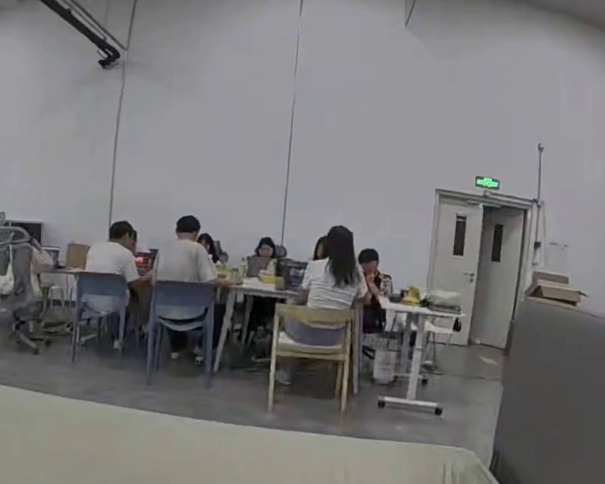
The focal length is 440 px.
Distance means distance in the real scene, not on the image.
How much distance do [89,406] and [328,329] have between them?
190.8cm

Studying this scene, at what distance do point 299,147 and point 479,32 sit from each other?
11.096ft

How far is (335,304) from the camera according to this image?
2924mm

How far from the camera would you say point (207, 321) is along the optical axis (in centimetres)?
321.3

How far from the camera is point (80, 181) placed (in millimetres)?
6208

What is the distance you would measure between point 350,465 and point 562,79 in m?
7.16

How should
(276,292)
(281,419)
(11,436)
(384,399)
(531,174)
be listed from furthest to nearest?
(531,174)
(276,292)
(384,399)
(281,419)
(11,436)

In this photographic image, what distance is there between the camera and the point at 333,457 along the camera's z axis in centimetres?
113.7

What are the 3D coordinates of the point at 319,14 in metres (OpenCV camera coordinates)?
(0.311, -3.439, 6.163)

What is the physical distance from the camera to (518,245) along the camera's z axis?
6208mm

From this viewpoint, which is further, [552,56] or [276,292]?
[552,56]

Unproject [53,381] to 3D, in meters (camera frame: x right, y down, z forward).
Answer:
(-1.841, 0.969, 2.776)

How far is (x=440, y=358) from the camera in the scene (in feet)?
17.07

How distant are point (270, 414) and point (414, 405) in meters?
1.09

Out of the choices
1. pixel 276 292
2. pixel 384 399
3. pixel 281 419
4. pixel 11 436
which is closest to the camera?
pixel 11 436

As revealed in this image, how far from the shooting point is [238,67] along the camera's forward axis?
6175mm

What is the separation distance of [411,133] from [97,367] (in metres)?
5.00

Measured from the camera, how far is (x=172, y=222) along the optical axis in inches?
241.95

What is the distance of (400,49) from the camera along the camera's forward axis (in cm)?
612.3

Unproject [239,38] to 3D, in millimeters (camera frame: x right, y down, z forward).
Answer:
(-861, -3076, 6185)

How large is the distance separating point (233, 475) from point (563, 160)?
6.84 meters

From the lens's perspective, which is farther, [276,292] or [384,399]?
[276,292]

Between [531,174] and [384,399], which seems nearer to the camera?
[384,399]
